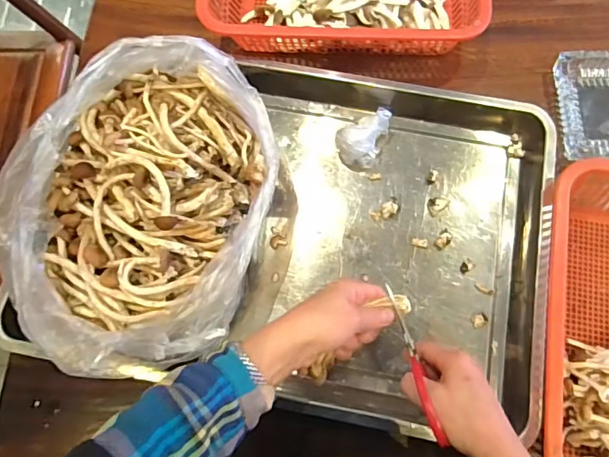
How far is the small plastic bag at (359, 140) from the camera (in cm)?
60.0
